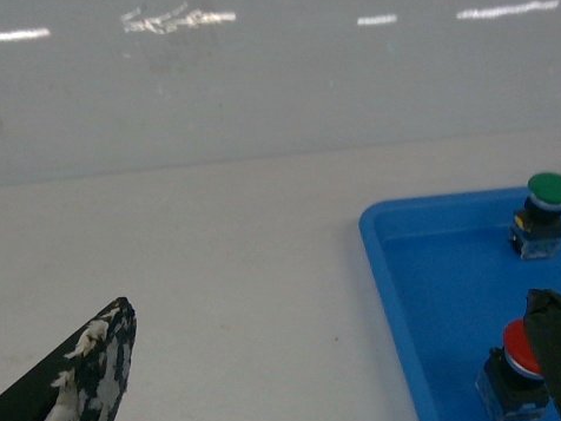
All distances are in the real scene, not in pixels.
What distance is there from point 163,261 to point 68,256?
9.7 centimetres

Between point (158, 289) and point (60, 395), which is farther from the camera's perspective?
point (158, 289)

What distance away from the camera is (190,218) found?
50.8 centimetres

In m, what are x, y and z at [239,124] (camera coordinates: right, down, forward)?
(-0.050, -0.106, 0.589)

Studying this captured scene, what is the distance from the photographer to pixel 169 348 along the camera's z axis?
0.387 m

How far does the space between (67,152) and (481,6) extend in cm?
52.9

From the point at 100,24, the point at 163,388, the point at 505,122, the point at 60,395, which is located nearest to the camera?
the point at 60,395

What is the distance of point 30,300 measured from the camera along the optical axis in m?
0.437

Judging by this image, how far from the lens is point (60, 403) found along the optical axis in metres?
0.073

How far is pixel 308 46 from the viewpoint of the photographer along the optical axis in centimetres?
55.9

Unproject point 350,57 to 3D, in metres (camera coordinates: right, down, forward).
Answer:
(0.084, -0.184, 0.568)

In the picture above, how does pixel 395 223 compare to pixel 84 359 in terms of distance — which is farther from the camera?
pixel 395 223

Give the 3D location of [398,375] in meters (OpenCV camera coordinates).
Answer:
(0.088, 0.123, 0.353)

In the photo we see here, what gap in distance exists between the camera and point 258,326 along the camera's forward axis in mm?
397

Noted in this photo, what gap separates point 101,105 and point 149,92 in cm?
5.8

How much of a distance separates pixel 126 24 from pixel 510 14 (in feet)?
1.488

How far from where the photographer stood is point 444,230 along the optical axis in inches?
18.21

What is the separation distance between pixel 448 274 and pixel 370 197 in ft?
0.428

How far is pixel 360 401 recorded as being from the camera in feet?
1.116

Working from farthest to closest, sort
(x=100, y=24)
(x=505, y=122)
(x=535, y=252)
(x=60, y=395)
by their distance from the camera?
(x=505, y=122) → (x=100, y=24) → (x=535, y=252) → (x=60, y=395)

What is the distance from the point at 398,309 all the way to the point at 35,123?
18.39 inches

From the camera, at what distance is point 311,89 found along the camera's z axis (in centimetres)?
57.9

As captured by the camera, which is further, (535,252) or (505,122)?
(505,122)
